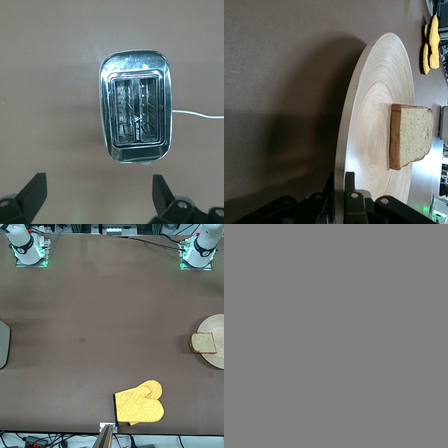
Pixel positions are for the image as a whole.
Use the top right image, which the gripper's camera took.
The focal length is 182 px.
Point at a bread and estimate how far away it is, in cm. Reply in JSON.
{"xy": [412, 135], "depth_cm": 33.3}
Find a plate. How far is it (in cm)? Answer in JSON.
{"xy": [380, 93], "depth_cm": 25.2}
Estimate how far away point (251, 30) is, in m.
0.115
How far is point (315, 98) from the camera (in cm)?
17.1
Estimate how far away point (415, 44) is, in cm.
50.6
